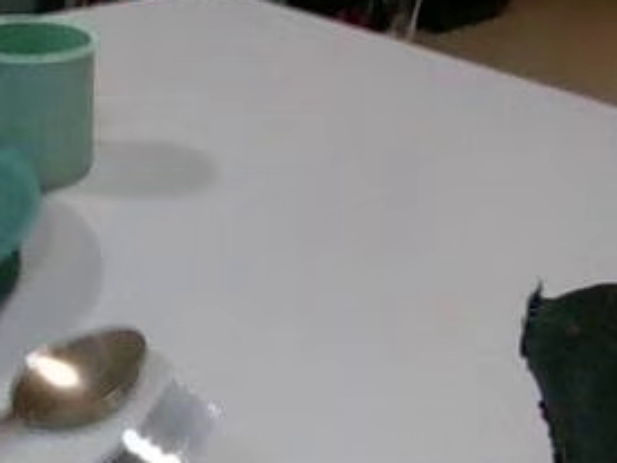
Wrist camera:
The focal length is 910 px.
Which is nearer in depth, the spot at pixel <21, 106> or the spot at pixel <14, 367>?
the spot at pixel <14, 367>

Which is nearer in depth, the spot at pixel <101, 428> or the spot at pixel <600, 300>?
the spot at pixel <600, 300>

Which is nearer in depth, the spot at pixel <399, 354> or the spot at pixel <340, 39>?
the spot at pixel <399, 354>

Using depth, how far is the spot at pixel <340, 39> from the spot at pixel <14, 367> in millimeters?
548 mm

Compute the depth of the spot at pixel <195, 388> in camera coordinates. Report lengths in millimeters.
368 mm

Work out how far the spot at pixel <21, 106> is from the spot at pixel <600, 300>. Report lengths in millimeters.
427 mm

